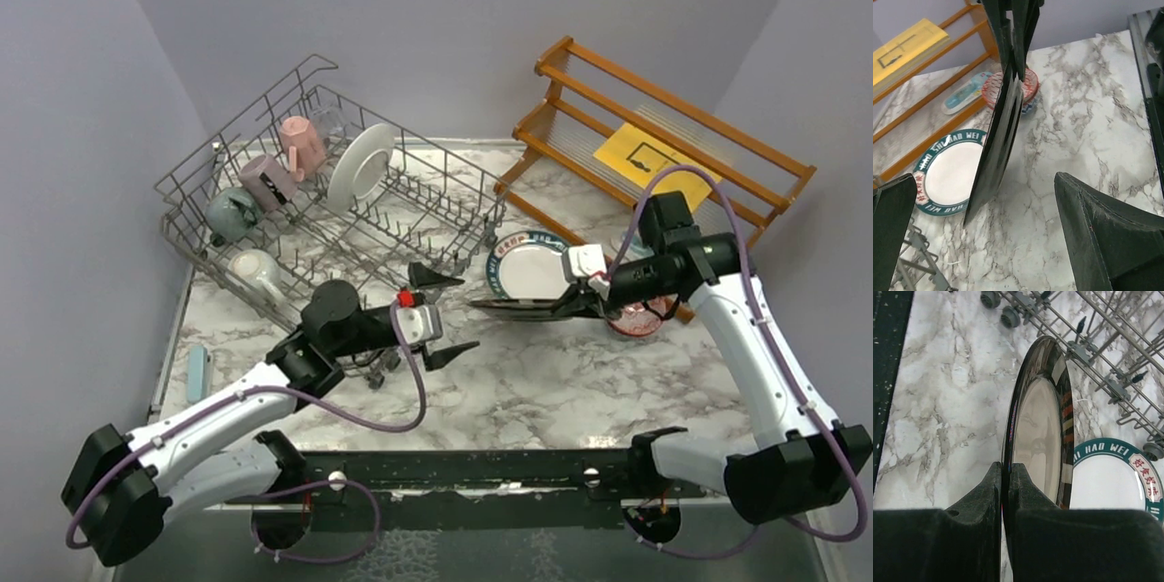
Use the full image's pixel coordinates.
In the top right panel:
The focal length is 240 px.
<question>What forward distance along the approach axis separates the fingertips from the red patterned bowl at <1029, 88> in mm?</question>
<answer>approximately 341 mm</answer>
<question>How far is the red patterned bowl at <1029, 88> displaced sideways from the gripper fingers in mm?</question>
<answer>right 81 mm</answer>
